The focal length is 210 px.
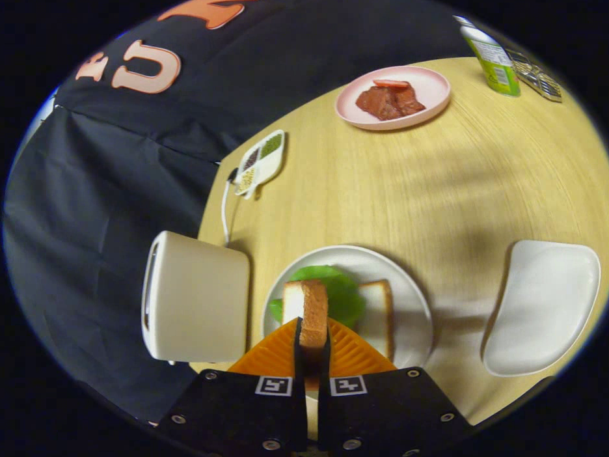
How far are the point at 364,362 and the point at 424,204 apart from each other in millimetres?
185

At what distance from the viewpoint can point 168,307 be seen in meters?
0.214

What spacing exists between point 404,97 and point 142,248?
1102 mm

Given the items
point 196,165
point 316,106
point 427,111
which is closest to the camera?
point 427,111

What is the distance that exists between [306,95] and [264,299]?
2.084ft

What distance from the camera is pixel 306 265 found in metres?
0.245

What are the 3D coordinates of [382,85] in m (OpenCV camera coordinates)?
(0.121, -0.262, 0.248)

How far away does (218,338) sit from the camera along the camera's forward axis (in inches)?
9.96

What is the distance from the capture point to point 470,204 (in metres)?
0.163

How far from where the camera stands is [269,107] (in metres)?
0.622

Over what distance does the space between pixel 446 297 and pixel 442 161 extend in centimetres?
16.8

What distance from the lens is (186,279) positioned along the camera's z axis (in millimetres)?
248

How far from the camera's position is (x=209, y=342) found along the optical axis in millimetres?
241

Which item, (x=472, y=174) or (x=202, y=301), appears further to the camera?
(x=202, y=301)

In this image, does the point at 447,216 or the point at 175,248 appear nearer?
the point at 447,216

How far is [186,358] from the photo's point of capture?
204 millimetres

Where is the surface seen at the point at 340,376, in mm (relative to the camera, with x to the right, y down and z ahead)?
(15, 74, 71)

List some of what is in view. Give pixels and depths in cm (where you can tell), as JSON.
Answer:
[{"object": "leafy greens", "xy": [343, 293], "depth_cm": 18.4}, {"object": "round white plate", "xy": [410, 298], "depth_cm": 15.9}, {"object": "white toaster", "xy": [196, 298], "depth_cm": 25.0}, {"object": "wooden table", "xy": [410, 187], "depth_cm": 21.6}, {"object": "white tray", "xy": [541, 304]}, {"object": "pink plate", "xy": [430, 90], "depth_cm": 22.4}]
